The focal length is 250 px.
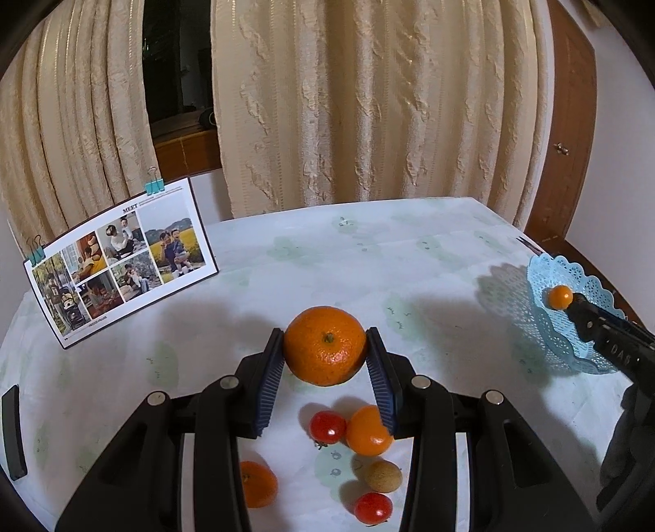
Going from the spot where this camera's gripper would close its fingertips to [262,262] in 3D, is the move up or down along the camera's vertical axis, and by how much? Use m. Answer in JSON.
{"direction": "up", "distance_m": 0.045}

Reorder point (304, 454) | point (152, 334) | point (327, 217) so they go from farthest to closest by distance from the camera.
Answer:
point (327, 217), point (152, 334), point (304, 454)

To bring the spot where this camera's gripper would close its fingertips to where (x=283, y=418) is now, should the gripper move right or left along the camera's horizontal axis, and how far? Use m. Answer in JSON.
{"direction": "left", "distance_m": 0.035}

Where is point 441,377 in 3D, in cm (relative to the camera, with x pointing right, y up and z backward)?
(11.2, -10.3, -20.7)

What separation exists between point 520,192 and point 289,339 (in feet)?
3.656

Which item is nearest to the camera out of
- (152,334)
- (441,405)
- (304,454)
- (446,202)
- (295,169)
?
(441,405)

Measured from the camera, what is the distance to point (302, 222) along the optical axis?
1.375ft

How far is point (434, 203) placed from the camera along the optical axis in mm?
495

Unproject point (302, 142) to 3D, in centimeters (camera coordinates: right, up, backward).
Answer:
(-5.1, 28.5, -51.0)

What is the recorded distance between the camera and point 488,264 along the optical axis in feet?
1.115

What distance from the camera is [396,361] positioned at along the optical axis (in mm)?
87

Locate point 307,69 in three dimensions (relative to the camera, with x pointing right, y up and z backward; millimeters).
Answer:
(-36, 414, -398)

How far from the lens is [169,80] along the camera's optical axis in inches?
22.19

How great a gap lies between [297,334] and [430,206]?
0.470m

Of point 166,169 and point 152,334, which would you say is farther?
point 166,169

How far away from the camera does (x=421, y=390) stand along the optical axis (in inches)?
2.70

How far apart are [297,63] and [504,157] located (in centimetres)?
80.2

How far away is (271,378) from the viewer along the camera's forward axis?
0.085 m

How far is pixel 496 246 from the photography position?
1.251 feet

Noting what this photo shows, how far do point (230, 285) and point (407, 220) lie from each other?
32.2 centimetres

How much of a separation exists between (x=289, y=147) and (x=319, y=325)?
1.770ft

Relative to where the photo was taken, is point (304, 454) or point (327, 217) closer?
point (304, 454)

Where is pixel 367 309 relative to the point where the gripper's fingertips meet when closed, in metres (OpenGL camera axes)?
(0.048, -0.010, -0.152)

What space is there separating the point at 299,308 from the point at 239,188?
0.431 metres

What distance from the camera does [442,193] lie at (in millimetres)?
800

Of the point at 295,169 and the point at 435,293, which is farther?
the point at 295,169

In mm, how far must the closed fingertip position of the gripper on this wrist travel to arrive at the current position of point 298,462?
120
